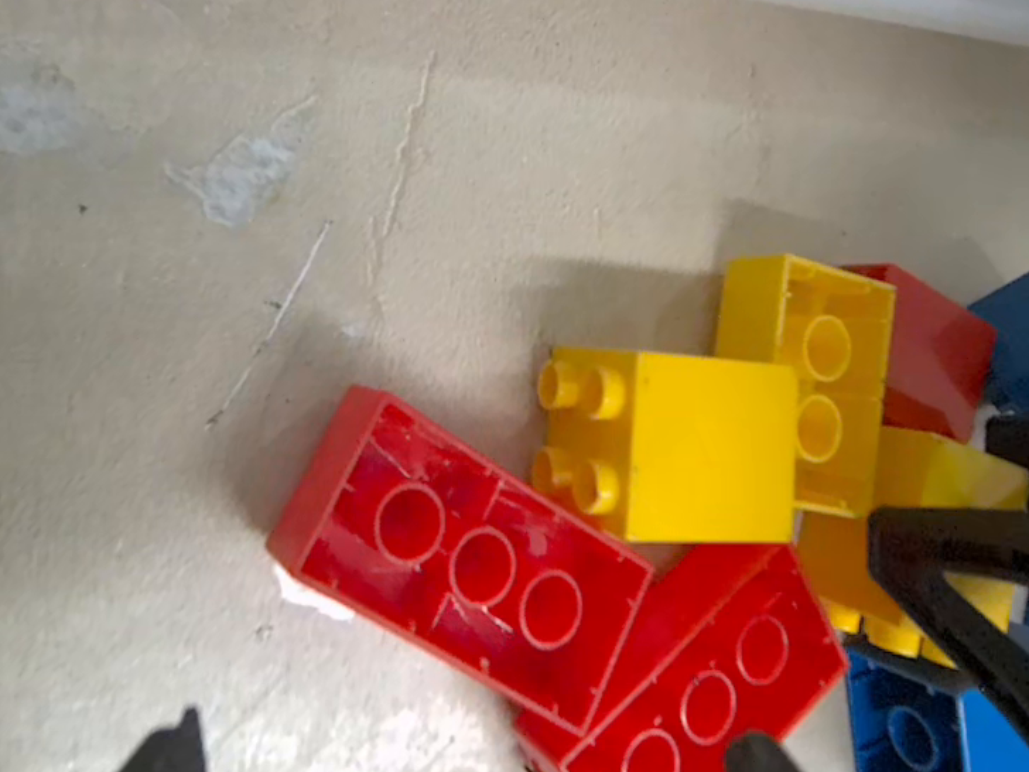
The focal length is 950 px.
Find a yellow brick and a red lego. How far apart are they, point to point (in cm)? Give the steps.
Yellow brick: pixel (670, 448), depth ≈ 17.7 cm
Red lego: pixel (416, 532), depth ≈ 16.7 cm
Offset in the image plane ≈ 4.8 cm
Depth offset = 17.7 − 16.7 = 1.0 cm
Total distance = √(offset in the image plane² + depth offset²) = √(4.8² + 1.0²) = 4.9 cm
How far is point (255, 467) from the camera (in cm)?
17.5
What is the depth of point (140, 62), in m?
0.170
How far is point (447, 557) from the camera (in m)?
0.167
